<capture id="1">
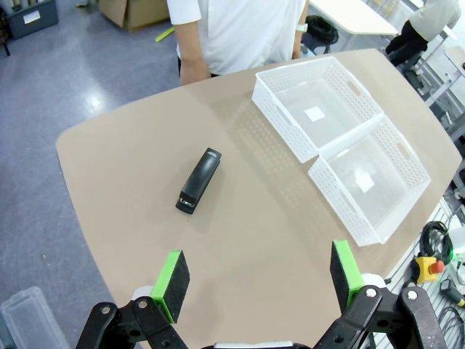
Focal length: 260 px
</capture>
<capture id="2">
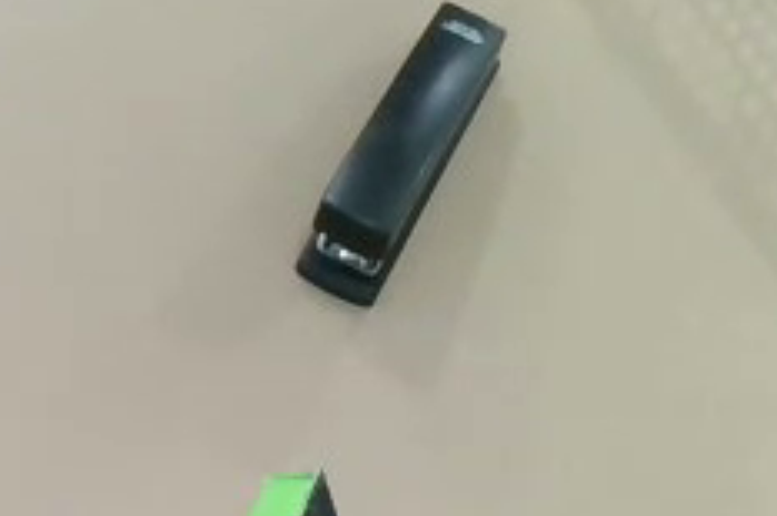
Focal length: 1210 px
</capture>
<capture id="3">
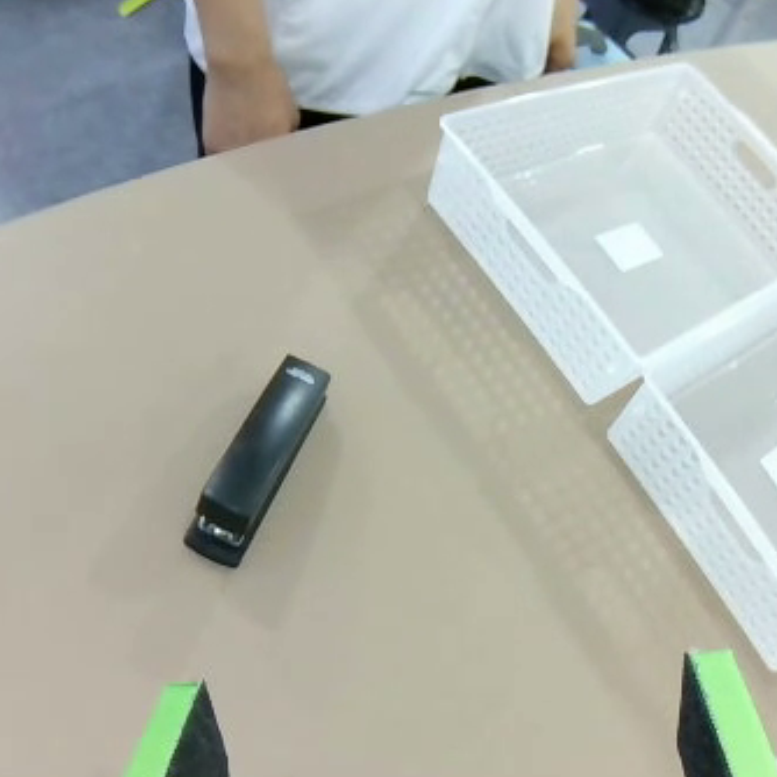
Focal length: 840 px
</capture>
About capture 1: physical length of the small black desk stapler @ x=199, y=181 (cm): 12.0
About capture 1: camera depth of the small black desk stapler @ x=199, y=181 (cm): 41.9
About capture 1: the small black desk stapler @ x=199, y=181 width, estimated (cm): 3.2
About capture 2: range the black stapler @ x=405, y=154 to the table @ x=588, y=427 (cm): 12.5
